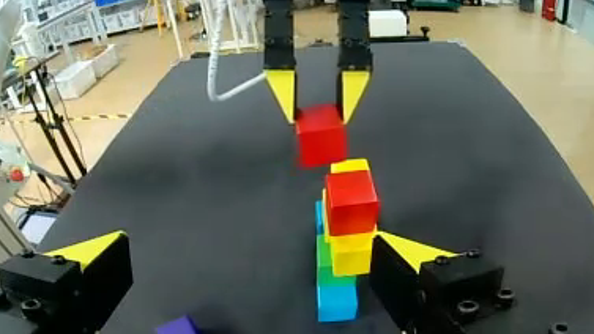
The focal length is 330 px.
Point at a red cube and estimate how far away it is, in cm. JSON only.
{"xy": [320, 128], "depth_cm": 21.1}
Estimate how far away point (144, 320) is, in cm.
24.6
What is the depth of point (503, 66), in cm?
209.9
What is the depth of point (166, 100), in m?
0.614
